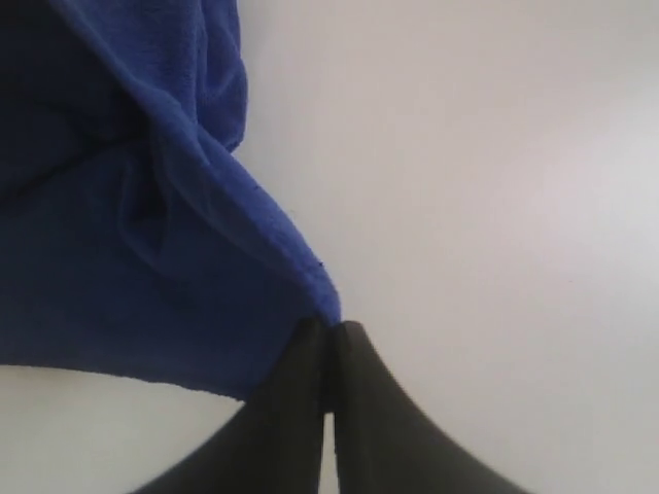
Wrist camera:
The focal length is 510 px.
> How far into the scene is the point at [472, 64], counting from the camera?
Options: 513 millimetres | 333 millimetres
333 millimetres
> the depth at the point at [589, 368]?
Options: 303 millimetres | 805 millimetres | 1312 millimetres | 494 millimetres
303 millimetres
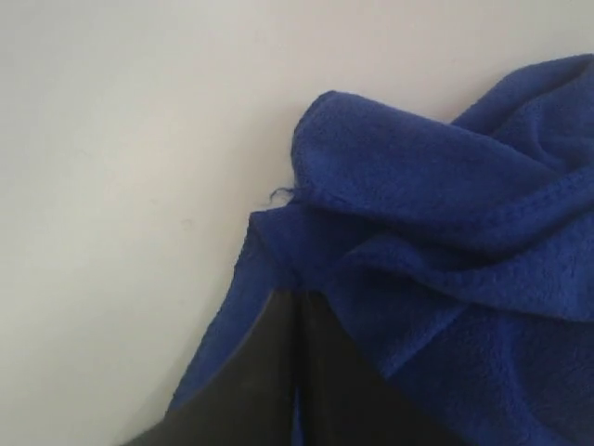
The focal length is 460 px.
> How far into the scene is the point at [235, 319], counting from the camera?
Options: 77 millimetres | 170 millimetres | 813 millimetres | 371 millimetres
170 millimetres
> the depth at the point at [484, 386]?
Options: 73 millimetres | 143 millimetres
143 millimetres
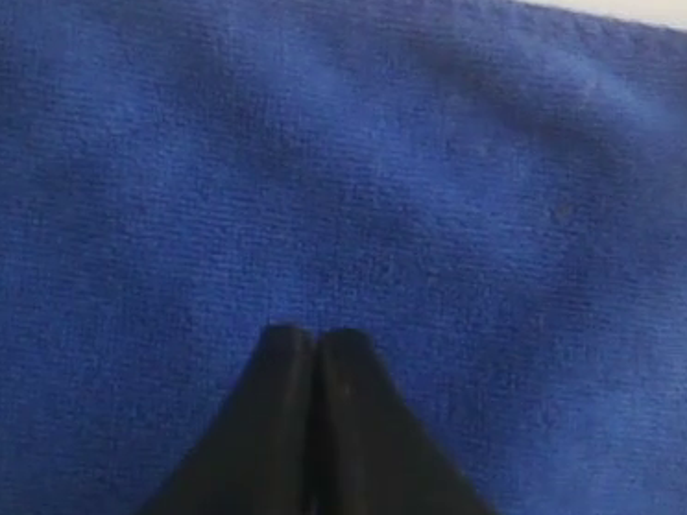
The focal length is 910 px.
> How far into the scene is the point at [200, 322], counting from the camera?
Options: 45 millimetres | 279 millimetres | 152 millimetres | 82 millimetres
152 millimetres
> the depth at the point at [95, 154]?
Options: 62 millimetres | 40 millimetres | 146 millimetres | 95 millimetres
146 millimetres
